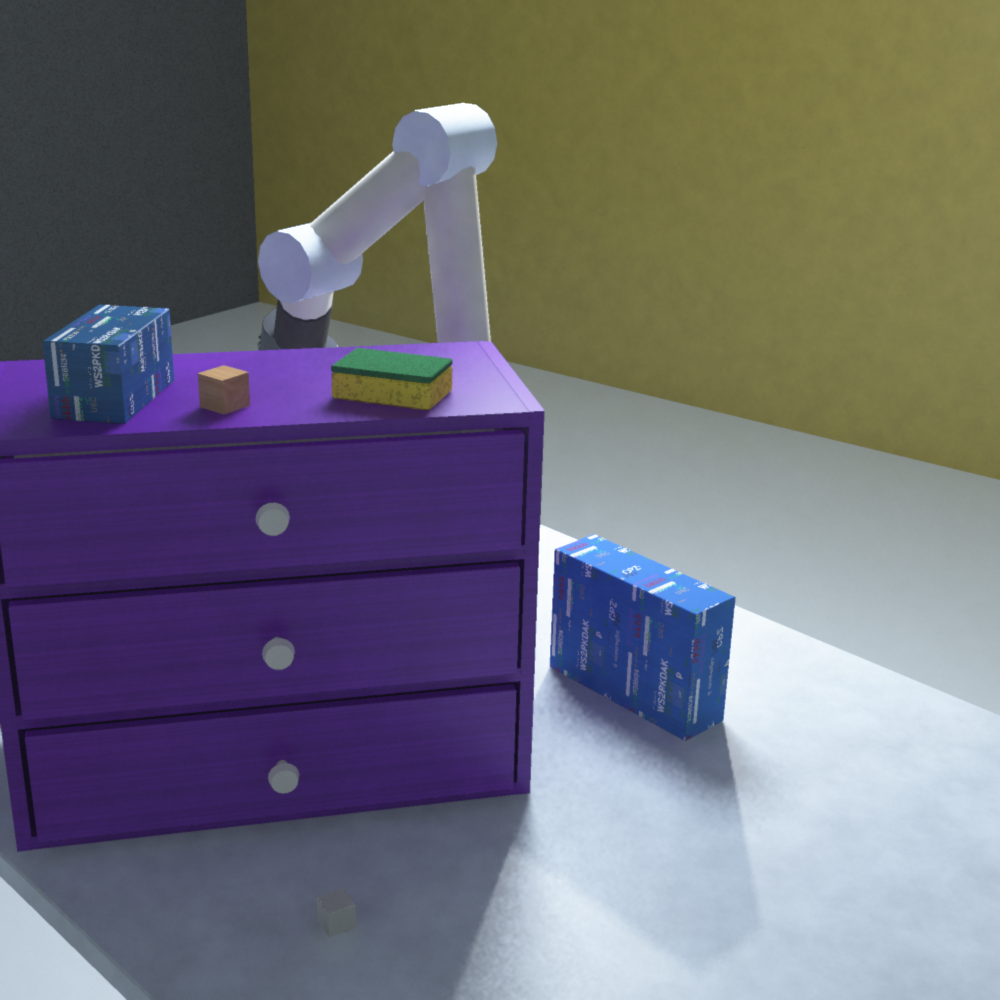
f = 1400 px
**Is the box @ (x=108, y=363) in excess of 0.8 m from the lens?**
yep

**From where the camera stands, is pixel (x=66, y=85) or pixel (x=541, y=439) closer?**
pixel (x=541, y=439)

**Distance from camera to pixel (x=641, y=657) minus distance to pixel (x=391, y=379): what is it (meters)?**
approx. 0.27 m

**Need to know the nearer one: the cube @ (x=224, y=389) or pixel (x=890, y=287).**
the cube @ (x=224, y=389)

